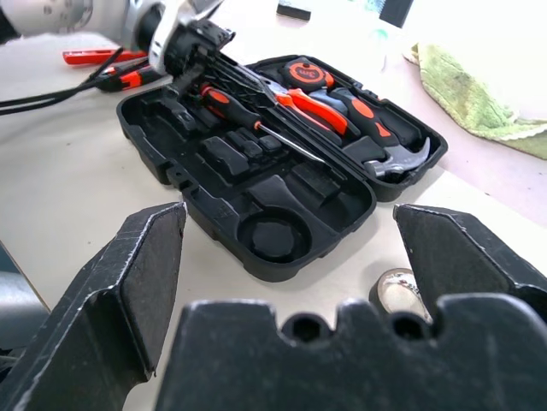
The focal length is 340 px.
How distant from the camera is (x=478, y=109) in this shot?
424mm

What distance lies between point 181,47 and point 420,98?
334mm

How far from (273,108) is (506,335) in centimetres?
33.5

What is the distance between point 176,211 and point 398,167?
29.0cm

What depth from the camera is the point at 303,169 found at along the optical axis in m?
0.311

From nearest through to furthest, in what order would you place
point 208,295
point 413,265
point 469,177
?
point 413,265, point 208,295, point 469,177

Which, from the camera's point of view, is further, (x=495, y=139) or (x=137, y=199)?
(x=495, y=139)

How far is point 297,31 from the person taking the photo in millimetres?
537

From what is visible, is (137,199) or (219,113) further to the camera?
(219,113)

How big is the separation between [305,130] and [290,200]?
96 mm

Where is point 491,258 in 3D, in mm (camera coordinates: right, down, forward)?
(42, 10, 63)

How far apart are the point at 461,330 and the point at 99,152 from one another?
1.075ft

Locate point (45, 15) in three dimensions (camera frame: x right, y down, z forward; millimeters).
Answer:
(-170, -143, 253)

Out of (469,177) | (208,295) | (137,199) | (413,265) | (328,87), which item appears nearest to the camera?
(413,265)

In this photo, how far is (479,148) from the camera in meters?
0.394

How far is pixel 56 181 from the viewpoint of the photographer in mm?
282

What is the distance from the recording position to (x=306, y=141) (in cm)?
33.4

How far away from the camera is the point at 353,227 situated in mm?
267

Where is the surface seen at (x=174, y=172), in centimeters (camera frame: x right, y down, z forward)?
(-8.0, -2.7, 28.3)

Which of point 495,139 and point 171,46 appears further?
point 495,139

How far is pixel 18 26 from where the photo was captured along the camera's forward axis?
24.8cm

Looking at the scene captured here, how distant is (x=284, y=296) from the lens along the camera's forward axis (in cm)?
23.6

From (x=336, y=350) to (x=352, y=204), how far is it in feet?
0.871
